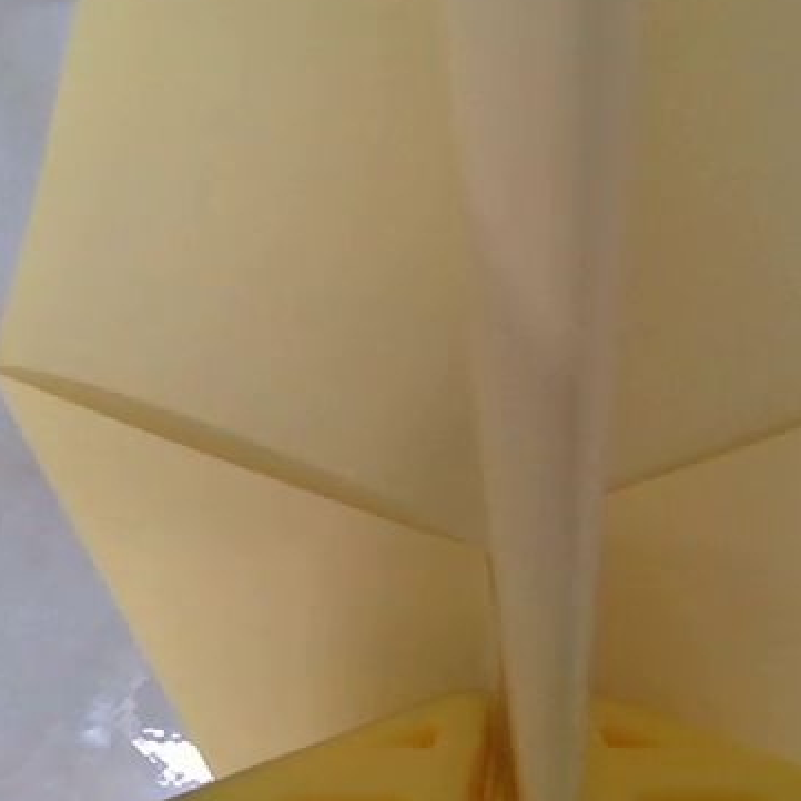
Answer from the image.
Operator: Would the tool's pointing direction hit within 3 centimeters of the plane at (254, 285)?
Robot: No
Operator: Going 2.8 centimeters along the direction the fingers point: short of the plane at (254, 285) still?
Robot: No
